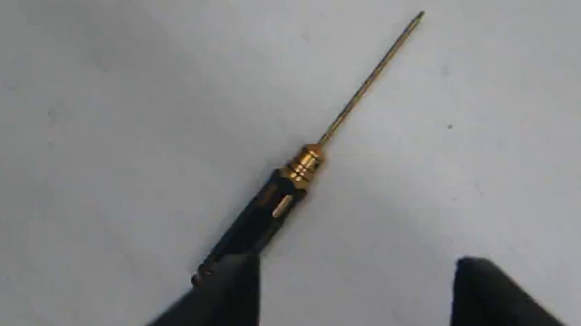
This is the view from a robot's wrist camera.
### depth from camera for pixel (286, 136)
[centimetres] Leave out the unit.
29.5

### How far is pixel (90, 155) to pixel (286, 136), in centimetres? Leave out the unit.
9.6

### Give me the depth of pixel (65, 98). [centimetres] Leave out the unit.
30.9

